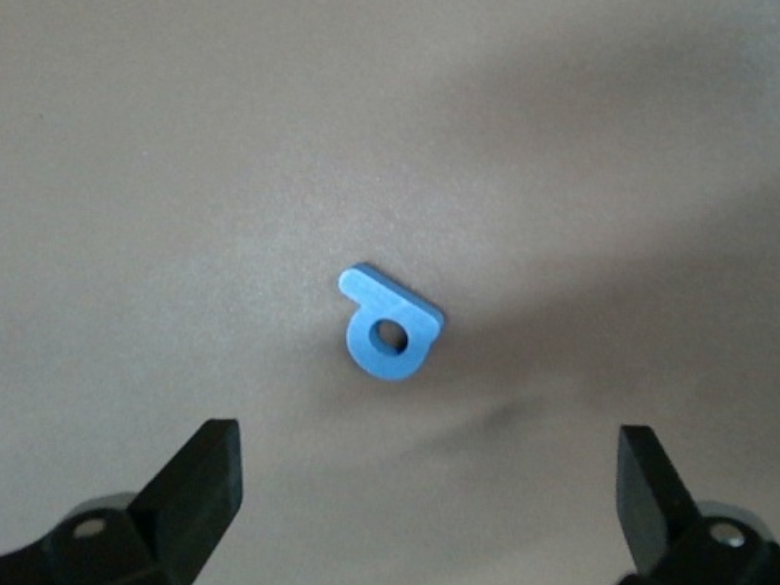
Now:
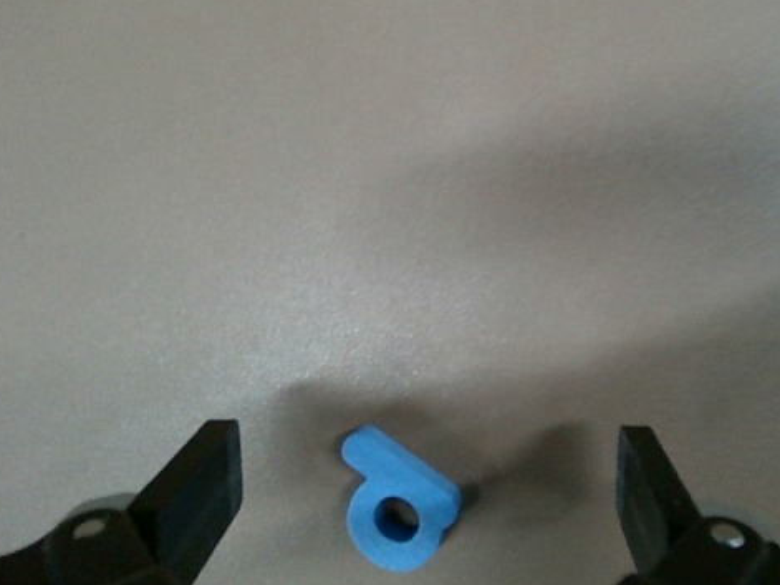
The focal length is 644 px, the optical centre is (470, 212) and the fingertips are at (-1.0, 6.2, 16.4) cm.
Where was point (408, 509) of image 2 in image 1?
[398, 328]
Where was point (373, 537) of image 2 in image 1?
[369, 353]
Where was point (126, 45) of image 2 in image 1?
out of view
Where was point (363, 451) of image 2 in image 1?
[357, 285]
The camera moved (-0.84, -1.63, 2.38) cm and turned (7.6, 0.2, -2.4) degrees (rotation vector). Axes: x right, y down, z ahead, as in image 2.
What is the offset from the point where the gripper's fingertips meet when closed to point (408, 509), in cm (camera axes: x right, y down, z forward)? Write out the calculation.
In image 1: (398, 328)
Lens distortion: small
With the camera's turn undone = (398, 328) rotated by (-7.6, -0.2, 2.4) degrees = (386, 416)
Parallax in y = 416 − 509 = -93 px
Pixels from centre = 416 − 212 = 204 px
Depth = (focal length × move down − pixels from centre × move ahead) / parallax = (644 × (-1.63) − 204 × 2.38) / (-93) = (-1049.72 − 485.52) / (-93) = -1535.24 / (-93) = 16.5 cm
Right of the camera = (x − centre x) × depth / focal length = (408 − 470) × 16.5 / 644 = -1.6 cm
Down from the camera = (y − centre y) × depth / focal length = (509 − 212) × 16.5 / 644 = 7.6 cm
Offset = (right, down, depth) − fingertips = (-1.6, 7.6, 16.5) − (-1.0, 6.2, 16.4) = (-0.6, 1.4, 0.1) cm
Is that point where the fingertips would close? maybe
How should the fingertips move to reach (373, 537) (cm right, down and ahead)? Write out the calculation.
In image 1: (369, 353)
Lens distortion: small
With the camera's turn undone = (369, 353) rotated by (-7.6, -0.2, 2.4) degrees = (355, 441)
Parallax in y = 441 − 537 = -96 px
Pixels from centre = 441 − 212 = 229 px
Depth = (focal length × move down − pixels from centre × move ahead) / parallax = (644 × (-1.63) − 229 × 2.38) / (-96) = (-1049.72 − 545.02) / (-96) = -1594.74 / (-96) = 16.6 cm
Right of the camera = (x − centre x) × depth / focal length = (373 − 470) × 16.6 / 644 = -2.5 cm
Down from the camera = (y − centre y) × depth / focal length = (537 − 212) × 16.6 / 644 = 8.4 cm
Offset = (right, down, depth) − fingertips = (-2.5, 8.4, 16.6) − (-1.0, 6.2, 16.4) = (-1.5, 2.2, 0.2) cm
Is that point where the fingertips would close? no
